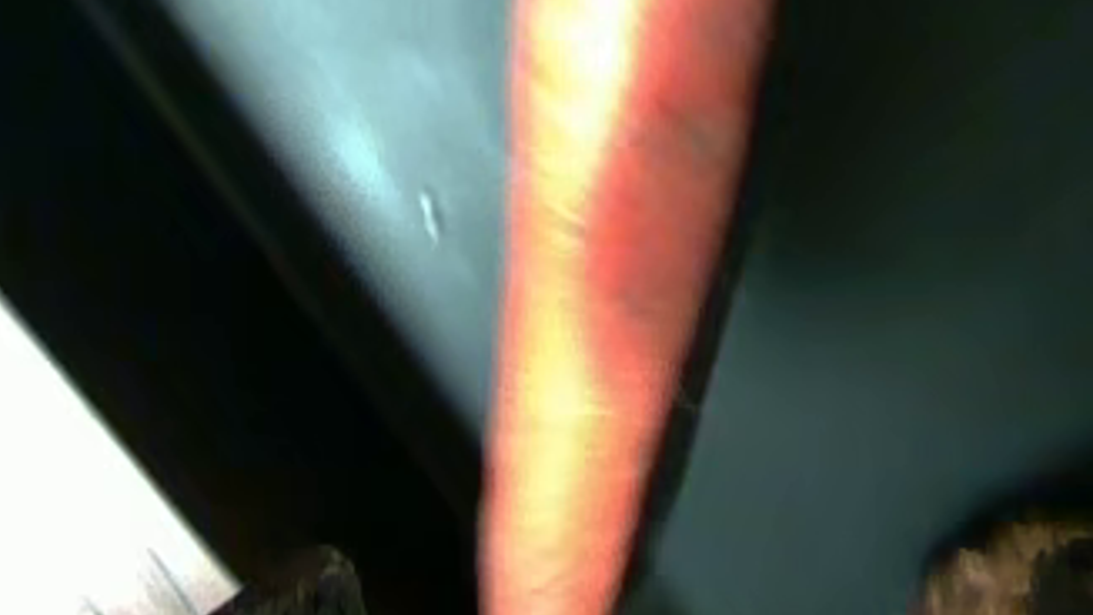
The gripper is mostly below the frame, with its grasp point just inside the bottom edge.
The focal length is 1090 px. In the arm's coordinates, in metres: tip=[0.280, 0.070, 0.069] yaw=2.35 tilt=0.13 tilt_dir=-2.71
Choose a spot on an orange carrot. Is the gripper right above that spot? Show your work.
Orange carrot: at (620, 295)
Where the gripper would land: (676, 345)
Error right in the image: about -0.007 m
Error up in the image: about 0.008 m
Image right, in the arm's axes = (cos(yaw), sin(yaw)) = (cos(2.35), sin(2.35)) = (-0.703, 0.711)
Image up, in the arm's axes = (-sin(yaw), cos(yaw)) = (-0.711, -0.703)
Move = error right * image right + error up * image up = -0.007 * (-0.703, 0.711) + 0.008 * (-0.711, -0.703) = (-0.001, -0.011) m
Goal = tip + move = (0.280, 0.070) + (-0.001, -0.011) = (0.279, 0.059) m
Distance to move = sqrt((-0.001)^2 + (-0.011)^2) = 0.011 m
Lined up (within 0.02 m)? 0.011 < 0.02, so yes
